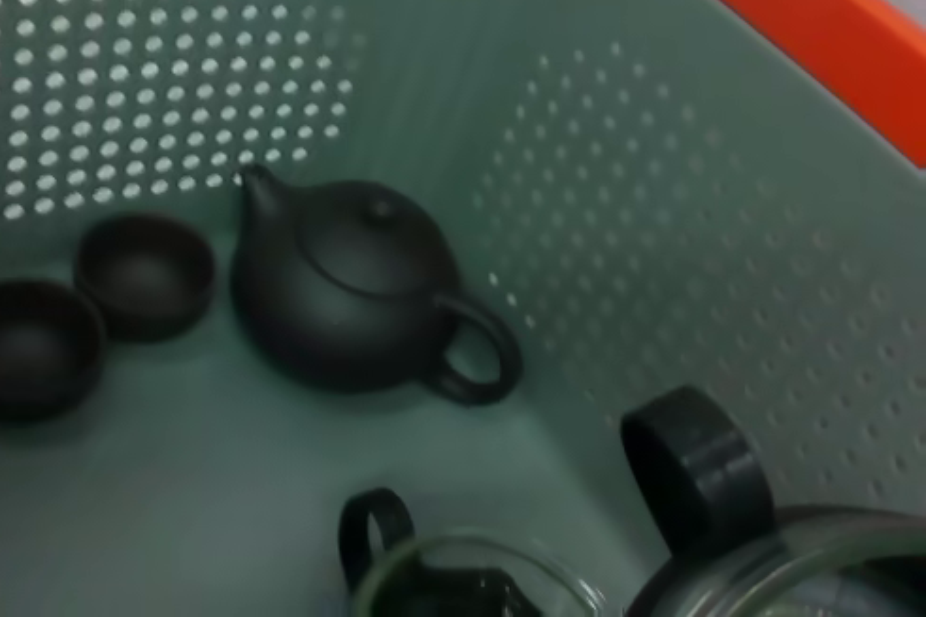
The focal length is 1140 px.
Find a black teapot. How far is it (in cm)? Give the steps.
Location: (346, 278)
Endpoints: (368, 390), (390, 191)
Span in the image = √((390 - 368)² + (390 - 191)²) = 200 px
Real span ≈ 7.0 cm
Distance from the camera = focal length · real span / span in the image = 1140 · 7.0 / 200 = 39.9 cm
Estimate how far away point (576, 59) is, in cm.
36.3
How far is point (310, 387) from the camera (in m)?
0.40
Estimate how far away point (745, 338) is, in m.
0.32
